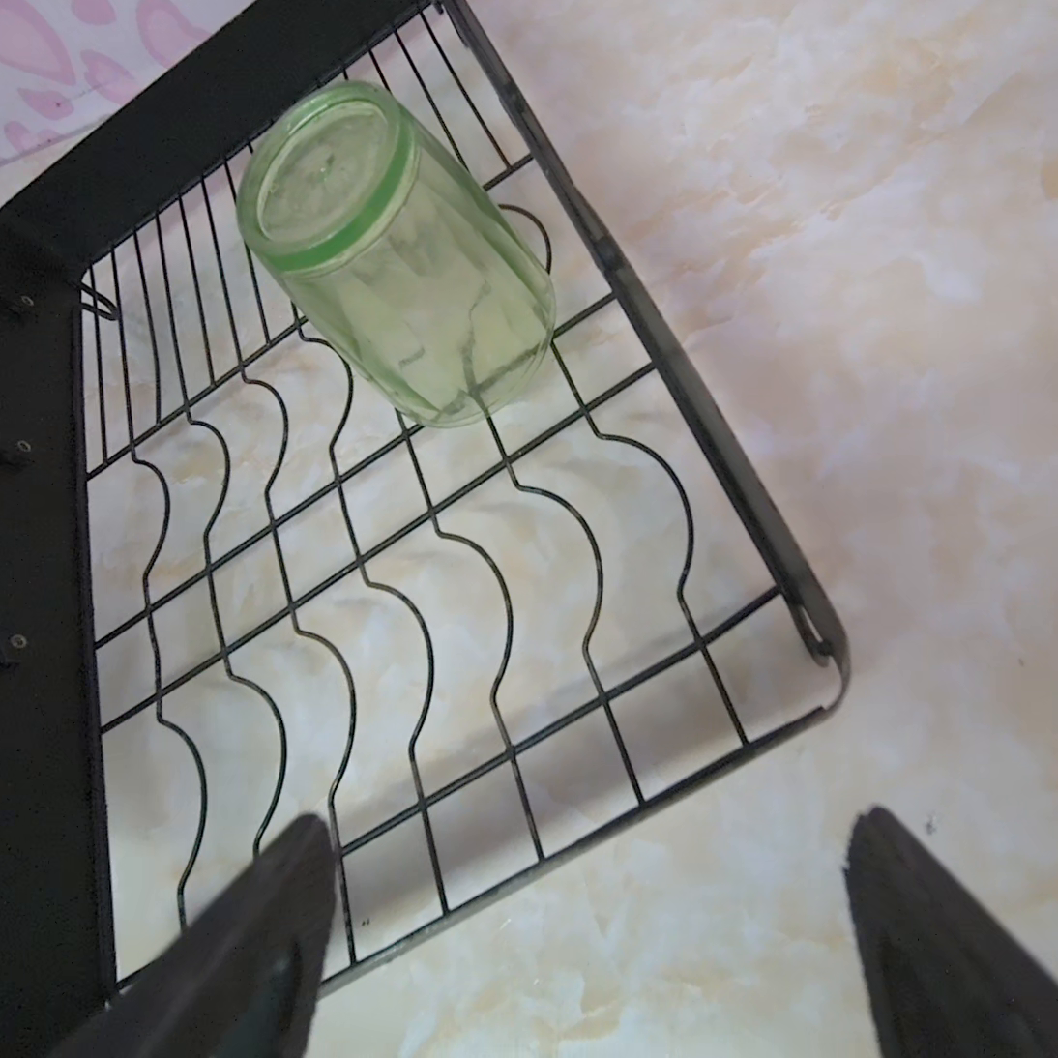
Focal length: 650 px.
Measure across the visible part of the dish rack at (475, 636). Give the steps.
True size ≈ 41.3 cm
Edge pixels: (111, 117), (429, 935)
Size in pixels = √((429 - 111)² + (935 - 117)²) = 878 px
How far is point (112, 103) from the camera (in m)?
0.537
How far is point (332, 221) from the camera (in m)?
0.192
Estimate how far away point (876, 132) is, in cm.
27.0
